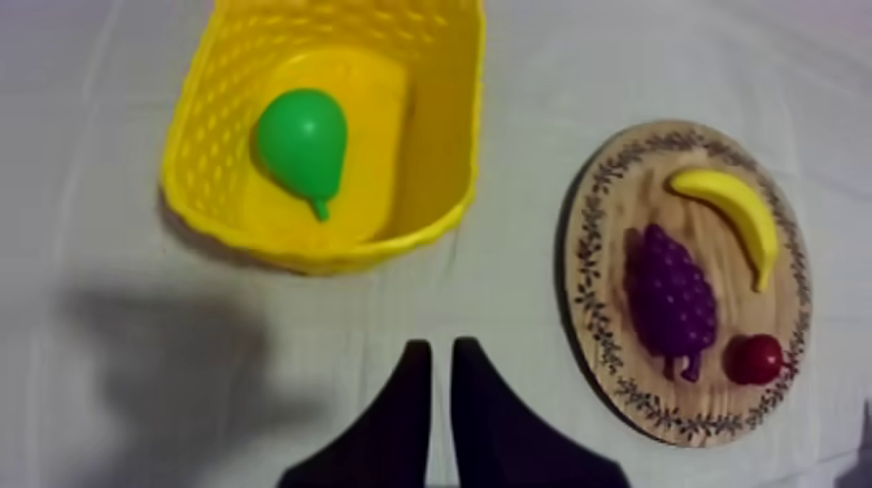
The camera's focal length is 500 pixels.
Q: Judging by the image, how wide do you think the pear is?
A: ~2.6 inches.
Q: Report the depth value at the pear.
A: ~13.4 inches.
